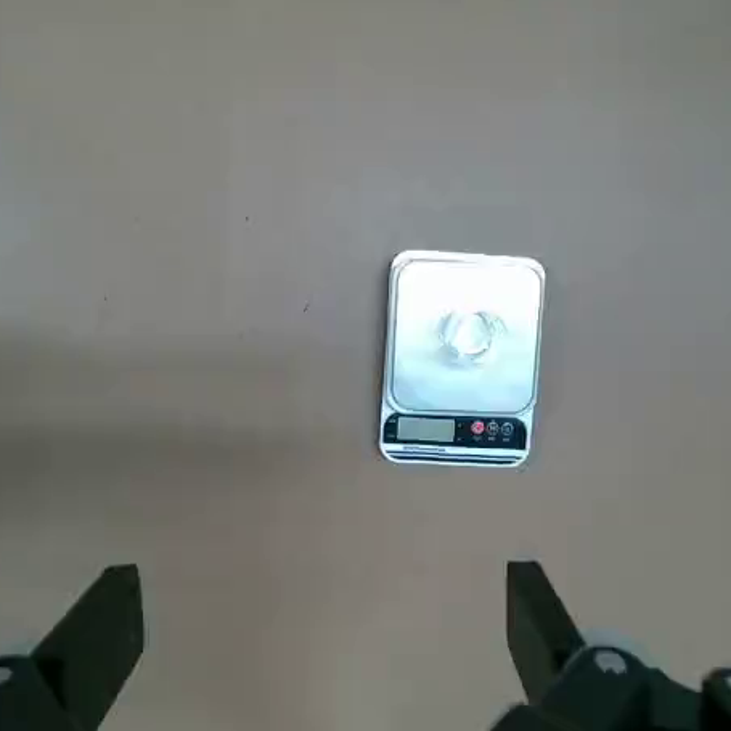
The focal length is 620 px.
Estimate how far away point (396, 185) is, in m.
0.590
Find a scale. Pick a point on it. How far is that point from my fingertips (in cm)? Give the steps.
Where the fingertips would meet: at (329, 566), depth ~ 15.6 cm
Scale: at (463, 312), depth ~ 57.3 cm
Ahead = object depth - fingertip depth = 57.3 - 15.6 = 41.7 cm
Right of the fingertips ~ 10.1 cm
Down from the fingertips ~ -8.8 cm
Total distance = sqrt(ahead**2 + right**2 + down**2) = sqrt(41.7**2 + 10.1**2 + (-8.8)**2) = 43.8 cm
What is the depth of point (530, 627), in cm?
11.7
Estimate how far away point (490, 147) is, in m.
0.590
